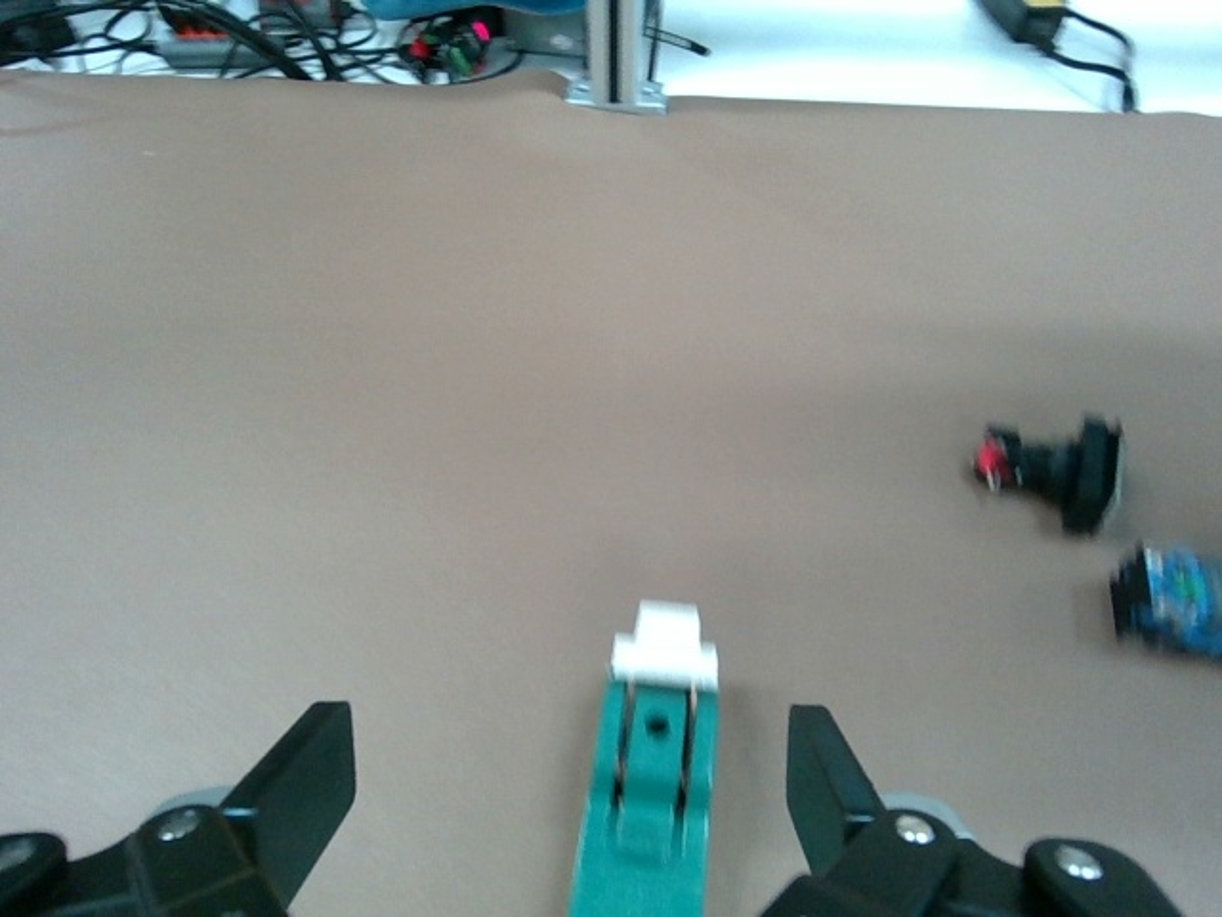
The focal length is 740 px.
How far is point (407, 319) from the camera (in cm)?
45.1
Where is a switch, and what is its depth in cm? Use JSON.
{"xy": [650, 805], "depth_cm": 24.4}
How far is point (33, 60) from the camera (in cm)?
67.1
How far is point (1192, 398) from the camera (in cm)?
41.0
